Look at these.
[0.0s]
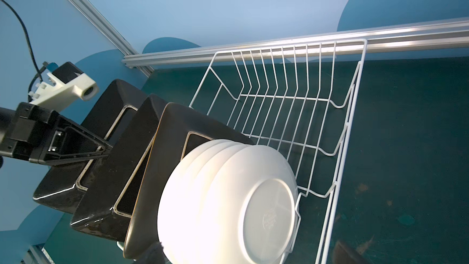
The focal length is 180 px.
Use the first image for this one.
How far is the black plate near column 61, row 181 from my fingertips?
0.388 m
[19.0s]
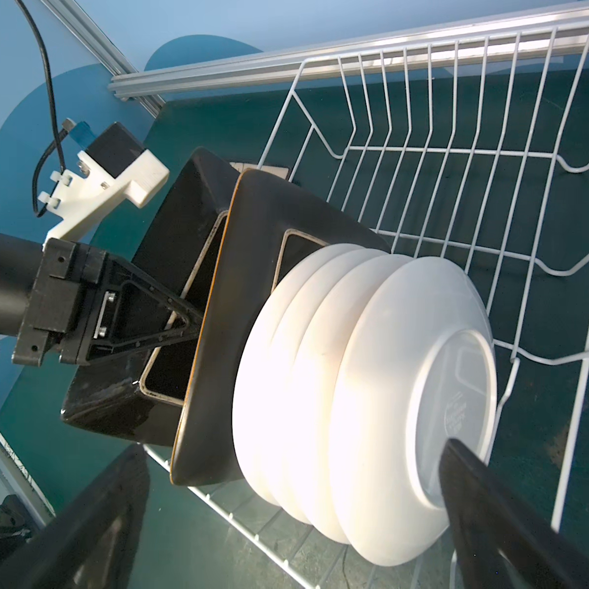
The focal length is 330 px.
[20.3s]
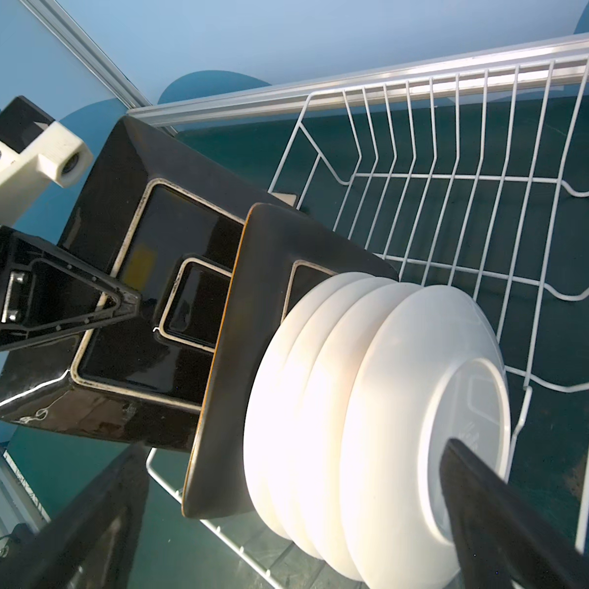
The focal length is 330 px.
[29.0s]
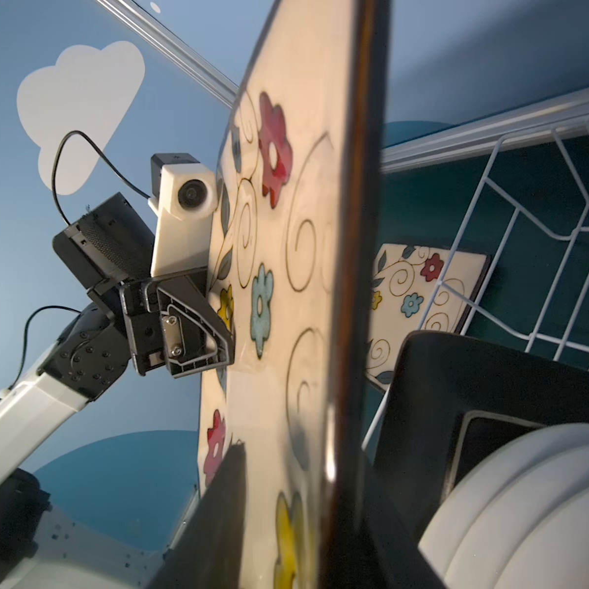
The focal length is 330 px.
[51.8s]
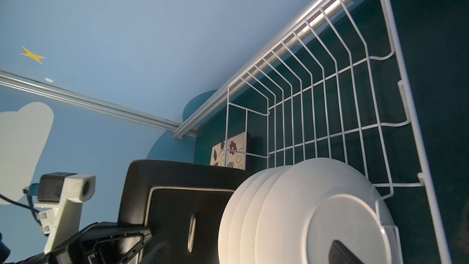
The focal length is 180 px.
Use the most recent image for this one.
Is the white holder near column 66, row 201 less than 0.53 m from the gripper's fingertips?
yes
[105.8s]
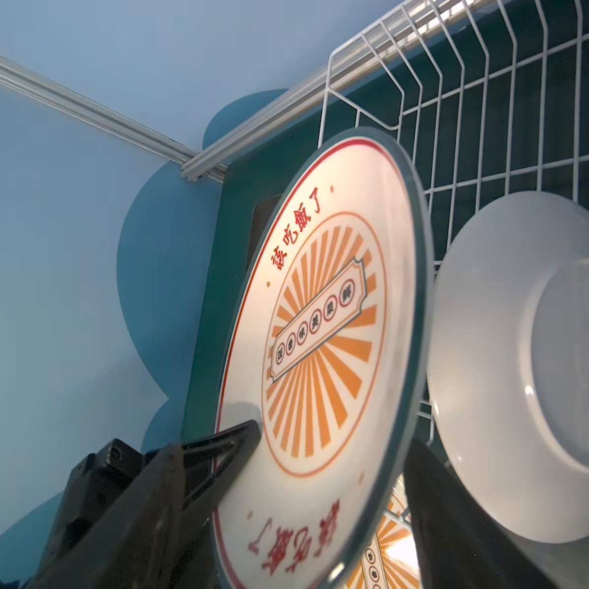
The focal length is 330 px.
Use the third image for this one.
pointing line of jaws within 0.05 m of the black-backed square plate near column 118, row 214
no
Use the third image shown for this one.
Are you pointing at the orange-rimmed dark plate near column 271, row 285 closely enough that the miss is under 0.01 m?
no
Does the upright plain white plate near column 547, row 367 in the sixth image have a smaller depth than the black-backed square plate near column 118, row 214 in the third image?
yes
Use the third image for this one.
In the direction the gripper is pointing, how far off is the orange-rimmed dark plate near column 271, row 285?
0.137 m
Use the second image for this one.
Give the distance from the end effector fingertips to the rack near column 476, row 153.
0.398 m
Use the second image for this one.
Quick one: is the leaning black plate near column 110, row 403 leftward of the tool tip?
yes
